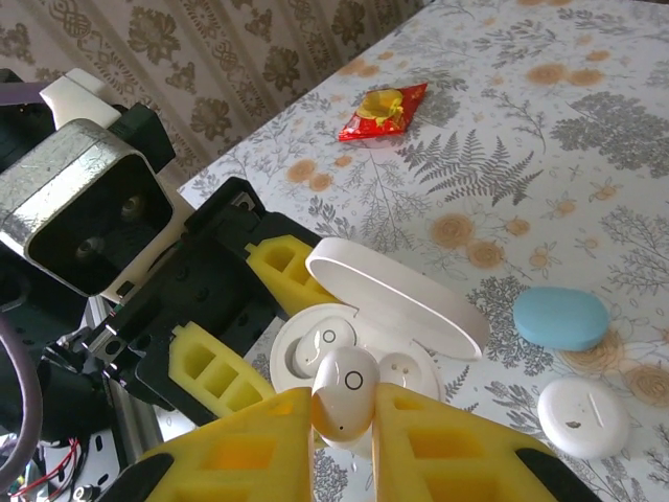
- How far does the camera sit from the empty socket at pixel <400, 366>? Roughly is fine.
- About 5 inches from the camera.
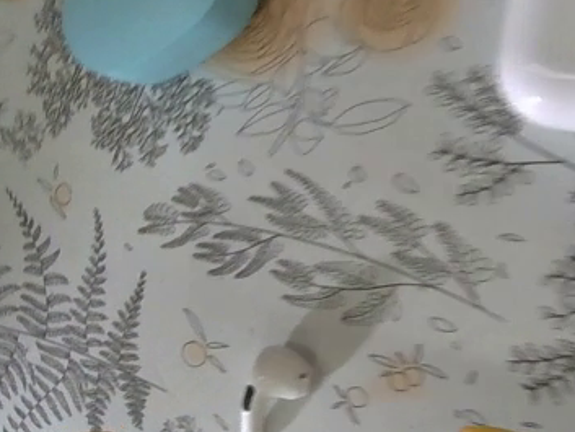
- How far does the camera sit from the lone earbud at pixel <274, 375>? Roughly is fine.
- About 7 inches from the camera.
